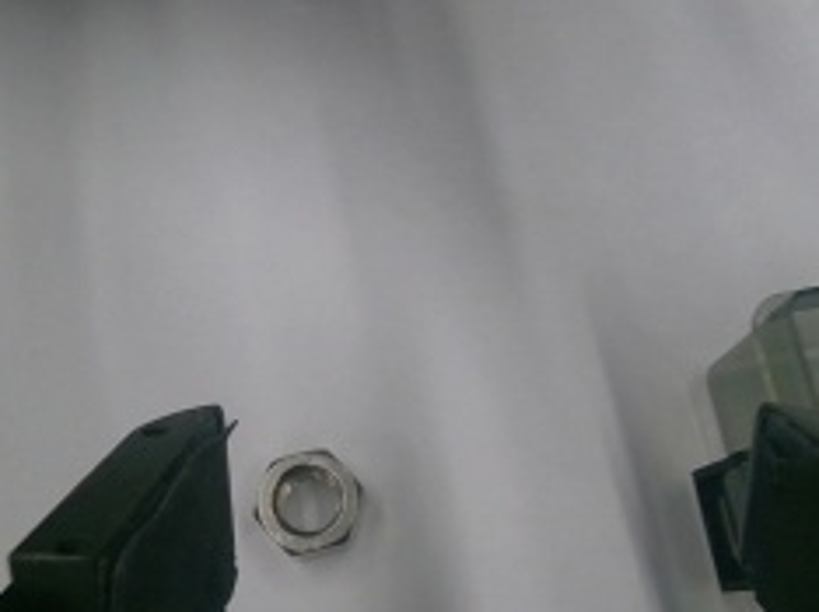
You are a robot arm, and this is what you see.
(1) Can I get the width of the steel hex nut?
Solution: 0.022 m.
